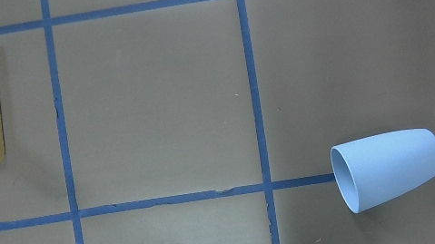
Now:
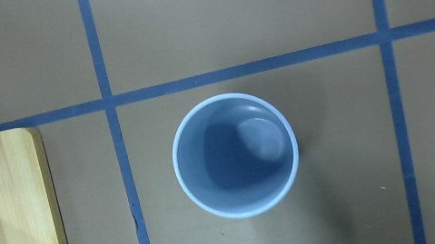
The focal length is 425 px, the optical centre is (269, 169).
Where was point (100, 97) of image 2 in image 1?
[41, 18]
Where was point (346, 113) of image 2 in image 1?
[214, 41]
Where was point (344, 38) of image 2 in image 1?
out of view
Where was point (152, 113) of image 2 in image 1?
[78, 32]
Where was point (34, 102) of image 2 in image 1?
out of view
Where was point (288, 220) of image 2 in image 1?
[170, 116]
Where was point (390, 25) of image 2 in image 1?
out of view
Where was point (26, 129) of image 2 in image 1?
out of view
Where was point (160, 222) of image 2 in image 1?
[75, 113]
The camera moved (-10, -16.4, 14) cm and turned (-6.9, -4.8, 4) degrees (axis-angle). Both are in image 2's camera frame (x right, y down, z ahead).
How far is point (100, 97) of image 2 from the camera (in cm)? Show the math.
In image 1: (41, 18)
Lens distortion: small
Corrected for the turn = (41, 18) rotated by (6.9, 4.8, -4) degrees = (64, -19)
Shift in y = -19 - 97 = -116 px
Pixels from centre = -19 - 169 = -188 px
Depth = (focal length * move down - pixels from centre * move ahead) / shift = (425 * (-16.4) - (-188) * 14) / (-116) = (-6970 - (-2632)) / (-116) = -4338 / (-116) = 37.4 cm
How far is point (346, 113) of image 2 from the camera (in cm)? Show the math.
In image 1: (214, 41)
Lens distortion: small
Corrected for the turn = (214, 41) rotated by (6.9, 4.8, -4) degrees = (237, -13)
Shift in y = -13 - 113 = -126 px
Pixels from centre = -13 - 169 = -182 px
Depth = (focal length * move down - pixels from centre * move ahead) / shift = (425 * (-16.4) - (-182) * 14) / (-126) = (-6970 - (-2548)) / (-126) = -4422 / (-126) = 35.1 cm
